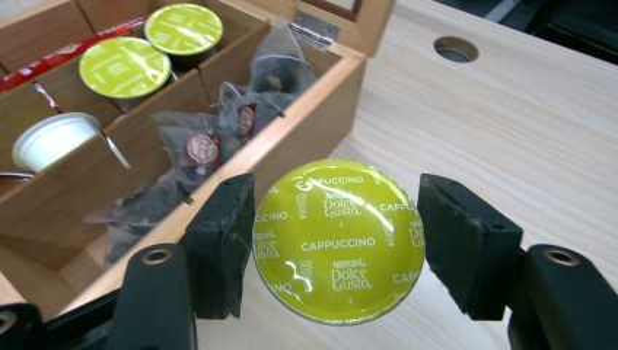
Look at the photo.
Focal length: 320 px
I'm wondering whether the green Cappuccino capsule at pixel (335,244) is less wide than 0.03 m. No.
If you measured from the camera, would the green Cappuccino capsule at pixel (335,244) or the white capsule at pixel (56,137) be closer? The green Cappuccino capsule is closer.
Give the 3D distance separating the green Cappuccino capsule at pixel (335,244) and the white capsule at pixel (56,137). Close to 19.7 cm.
